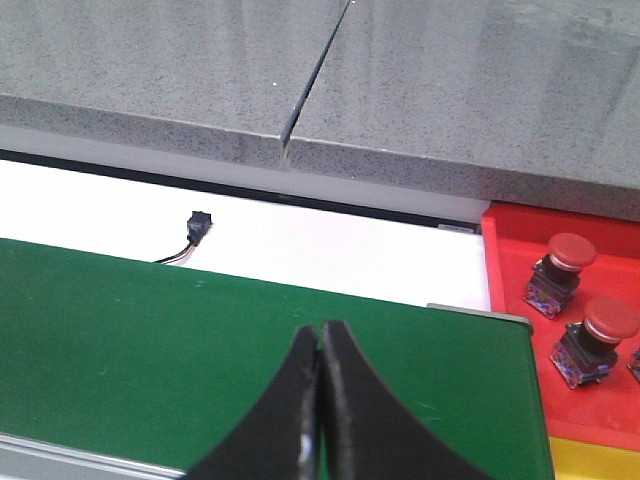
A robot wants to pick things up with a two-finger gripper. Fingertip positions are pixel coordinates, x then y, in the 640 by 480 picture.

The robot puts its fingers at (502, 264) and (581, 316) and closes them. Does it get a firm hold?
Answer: No

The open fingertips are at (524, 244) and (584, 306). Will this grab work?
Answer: Yes

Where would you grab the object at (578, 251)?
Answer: [[527, 255], [595, 287]]

